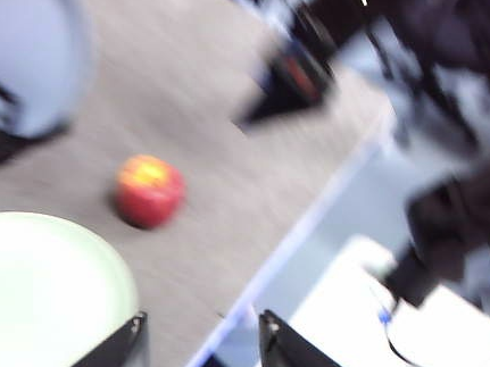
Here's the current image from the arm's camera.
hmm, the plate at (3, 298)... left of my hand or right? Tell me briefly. Relative to my fingers, the plate at (3, 298) is on my left.
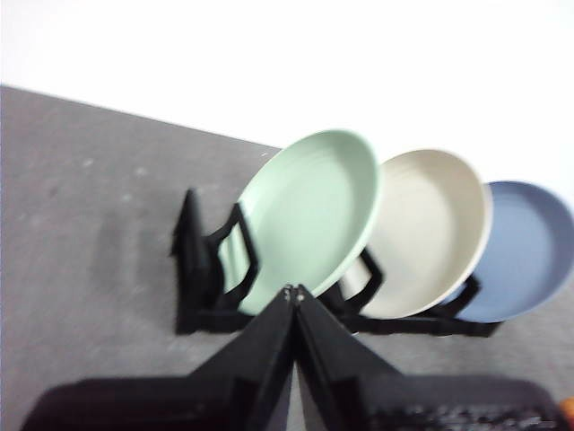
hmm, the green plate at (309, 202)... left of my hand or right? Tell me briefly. Relative to my fingers, the green plate at (309, 202) is on my right.
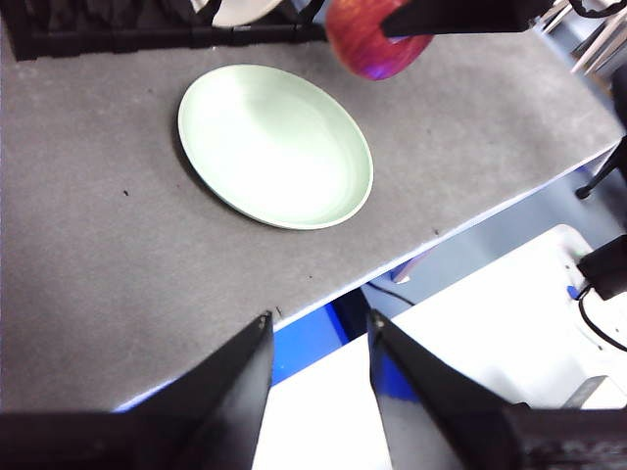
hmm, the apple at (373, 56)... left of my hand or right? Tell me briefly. Relative to my fingers, the apple at (373, 56) is on my right.
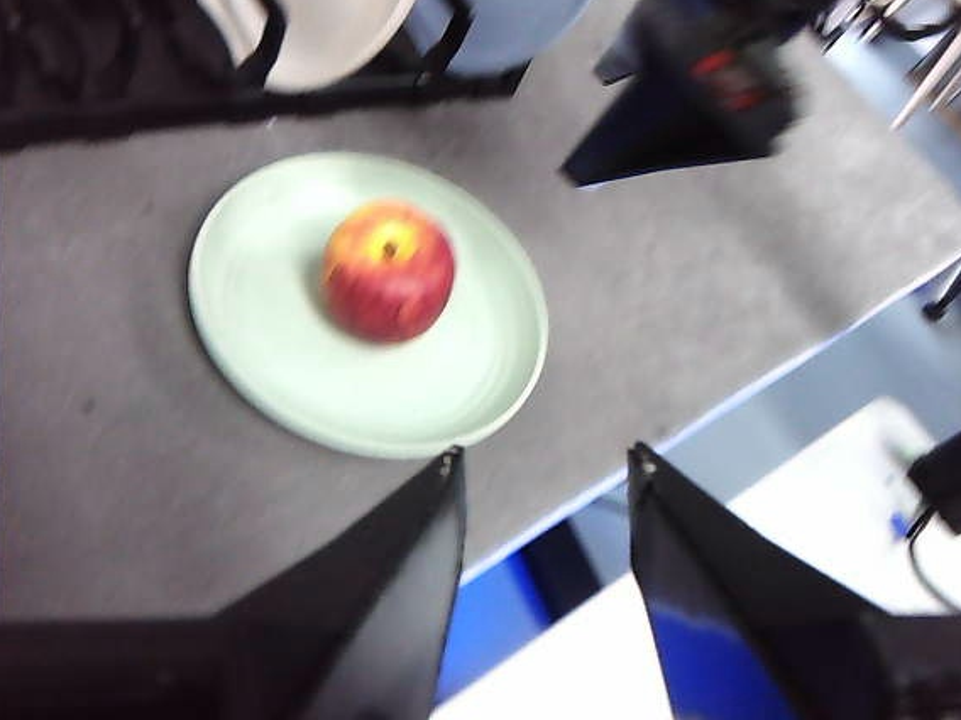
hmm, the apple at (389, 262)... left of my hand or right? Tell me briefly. Relative to my fingers, the apple at (389, 262) is on my left.
